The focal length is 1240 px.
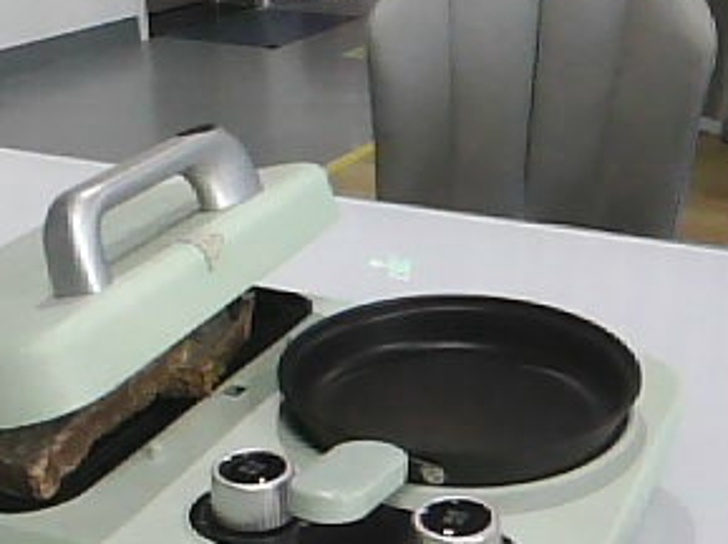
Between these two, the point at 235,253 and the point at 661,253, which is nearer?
the point at 235,253

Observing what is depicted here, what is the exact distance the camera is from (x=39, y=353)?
456mm

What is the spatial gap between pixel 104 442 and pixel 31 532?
0.222ft

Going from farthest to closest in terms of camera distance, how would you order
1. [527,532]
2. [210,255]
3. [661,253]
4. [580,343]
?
[661,253] → [580,343] → [210,255] → [527,532]

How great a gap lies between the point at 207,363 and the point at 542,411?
0.157m

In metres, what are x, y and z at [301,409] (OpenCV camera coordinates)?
(-0.027, 0.059, 0.528)

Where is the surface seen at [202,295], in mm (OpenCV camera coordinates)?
(-69, 10, 531)

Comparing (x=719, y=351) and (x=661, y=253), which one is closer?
(x=719, y=351)

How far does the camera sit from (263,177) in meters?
0.627

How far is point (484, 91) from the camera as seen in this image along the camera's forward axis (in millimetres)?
1859

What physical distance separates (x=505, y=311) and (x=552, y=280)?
25.3cm

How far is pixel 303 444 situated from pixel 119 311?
10.1 centimetres

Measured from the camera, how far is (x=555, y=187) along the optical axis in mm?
1888

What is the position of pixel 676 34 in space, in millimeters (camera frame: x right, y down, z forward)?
(421, -319, 1700)

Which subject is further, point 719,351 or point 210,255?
point 719,351

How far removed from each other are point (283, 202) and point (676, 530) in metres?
0.242

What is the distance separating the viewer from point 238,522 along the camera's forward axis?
0.463m

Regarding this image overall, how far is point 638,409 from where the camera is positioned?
0.557 meters

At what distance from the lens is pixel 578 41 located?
1816 mm

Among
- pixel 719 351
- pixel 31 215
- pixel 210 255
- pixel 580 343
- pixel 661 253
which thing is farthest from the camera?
pixel 31 215

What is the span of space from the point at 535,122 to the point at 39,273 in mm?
1406

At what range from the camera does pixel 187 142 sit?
566mm

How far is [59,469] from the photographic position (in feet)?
1.626
